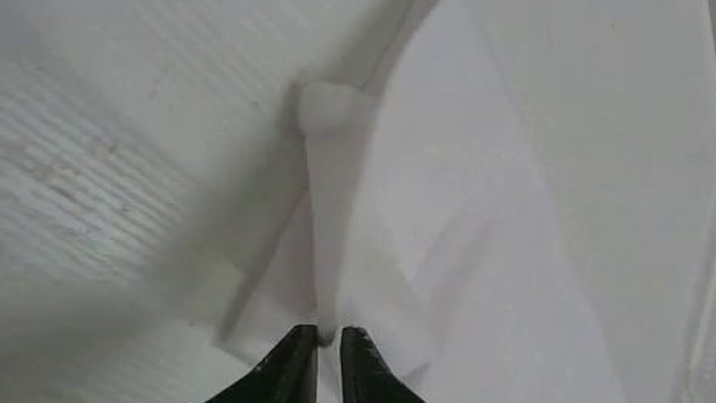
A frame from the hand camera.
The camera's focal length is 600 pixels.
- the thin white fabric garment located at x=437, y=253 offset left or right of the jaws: Right 4.1 cm
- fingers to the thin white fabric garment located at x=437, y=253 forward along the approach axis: 7.6 cm
